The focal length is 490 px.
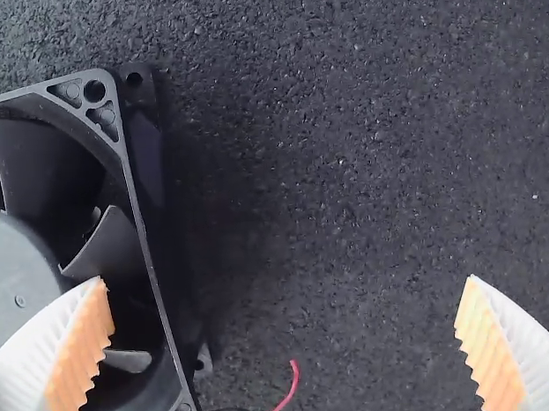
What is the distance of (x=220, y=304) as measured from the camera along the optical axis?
0.134 m

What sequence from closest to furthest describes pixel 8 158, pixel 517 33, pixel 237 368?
1. pixel 8 158
2. pixel 517 33
3. pixel 237 368

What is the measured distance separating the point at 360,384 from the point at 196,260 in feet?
0.214

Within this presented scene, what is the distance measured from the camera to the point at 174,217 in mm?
126

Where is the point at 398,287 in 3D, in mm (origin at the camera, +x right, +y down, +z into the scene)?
(35, 23, 133)

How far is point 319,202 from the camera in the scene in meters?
0.125

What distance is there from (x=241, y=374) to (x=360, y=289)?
0.045 metres

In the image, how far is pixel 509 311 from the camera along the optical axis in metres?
0.107

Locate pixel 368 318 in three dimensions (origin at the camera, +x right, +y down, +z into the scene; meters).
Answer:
(0.027, 0.033, 0.135)

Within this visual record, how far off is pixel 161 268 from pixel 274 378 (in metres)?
0.062

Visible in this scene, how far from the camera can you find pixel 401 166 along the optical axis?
0.122m

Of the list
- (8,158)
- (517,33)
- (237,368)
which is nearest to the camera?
(8,158)

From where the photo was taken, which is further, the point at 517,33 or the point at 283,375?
the point at 283,375

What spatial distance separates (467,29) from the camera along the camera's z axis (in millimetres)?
111

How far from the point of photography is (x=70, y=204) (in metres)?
0.100

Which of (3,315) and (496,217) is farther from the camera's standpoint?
(496,217)

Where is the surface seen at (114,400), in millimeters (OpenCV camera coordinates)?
(-43, 52, 113)

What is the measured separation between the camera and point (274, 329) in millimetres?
136

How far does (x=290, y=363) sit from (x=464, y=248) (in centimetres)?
6.2

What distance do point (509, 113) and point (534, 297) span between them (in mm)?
61

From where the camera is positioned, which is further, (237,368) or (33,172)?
(237,368)

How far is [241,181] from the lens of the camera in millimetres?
123

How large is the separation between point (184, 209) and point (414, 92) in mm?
67
